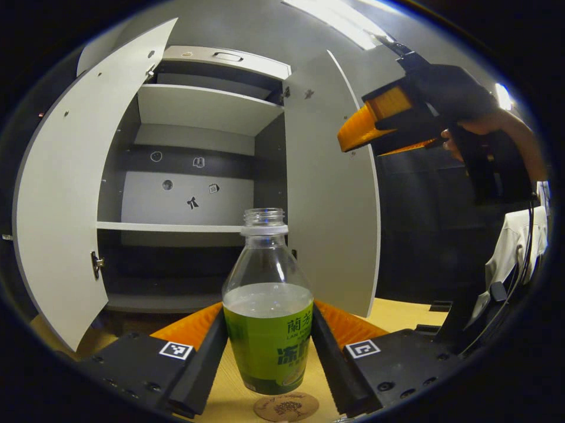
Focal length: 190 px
Input: Can you tell how far the spot at pixel column 295, row 312 is from the camera, in centimeters? Round it. Say it as you would aloud.
Output: Nine centimetres
Input: I'm checking: the spot at pixel column 369, row 247 further than 20 centimetres from the camera? Write 1 for yes and 0 for no.
Output: 1
Input: Need the closer of the spot at pixel column 303, row 341 and the spot at pixel column 403, row 156 to the camera.
Output: The spot at pixel column 303, row 341
Input: What's the depth of the spot at pixel column 235, row 318 in this frame, in centimeters? Round it. Say it as you would aloud.
Output: Nine centimetres
Input: What's the depth of the spot at pixel column 298, row 332 in this frame, in centimeters? Round it. Say it as you would aloud.
Output: Nine centimetres
Input: How long would a straight line from the spot at pixel column 371, row 317 to the spot at pixel column 298, row 332 be, in centimeters? Round it. Say it as you would aloud.
Output: Fifty-six centimetres
